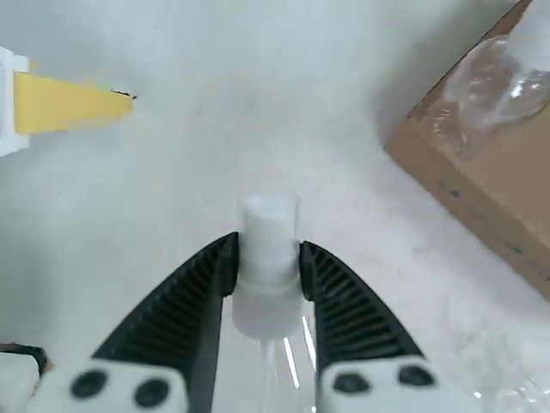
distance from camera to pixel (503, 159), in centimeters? ~26.0 cm
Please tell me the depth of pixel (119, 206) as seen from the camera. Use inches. ~10.0 in
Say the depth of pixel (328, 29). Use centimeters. ~27.8 cm
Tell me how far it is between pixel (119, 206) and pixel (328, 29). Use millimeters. ~190 mm
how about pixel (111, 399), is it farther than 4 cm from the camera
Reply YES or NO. YES
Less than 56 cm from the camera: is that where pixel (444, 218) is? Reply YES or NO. YES
